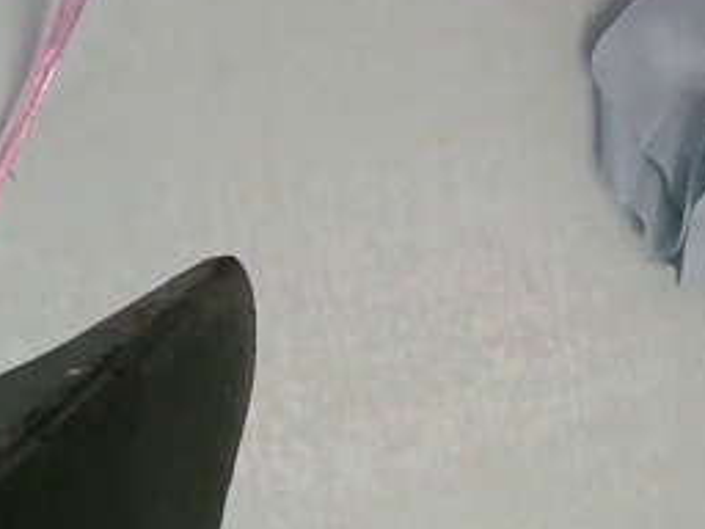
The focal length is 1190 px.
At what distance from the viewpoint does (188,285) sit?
13.7 centimetres

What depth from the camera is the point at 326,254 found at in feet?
0.862

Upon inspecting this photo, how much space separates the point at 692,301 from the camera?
0.301 m

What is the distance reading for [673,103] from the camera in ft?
0.924

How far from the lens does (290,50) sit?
0.247 m

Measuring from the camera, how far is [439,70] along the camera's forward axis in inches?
10.19

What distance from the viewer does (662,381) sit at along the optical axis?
0.305 m

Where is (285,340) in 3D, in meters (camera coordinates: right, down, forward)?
(-0.013, 0.016, 0.265)

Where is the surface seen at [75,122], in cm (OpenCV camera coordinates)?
(-5.1, -2.8, 23.8)

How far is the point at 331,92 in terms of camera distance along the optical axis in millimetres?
253

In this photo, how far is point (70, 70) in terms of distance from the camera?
0.768 feet
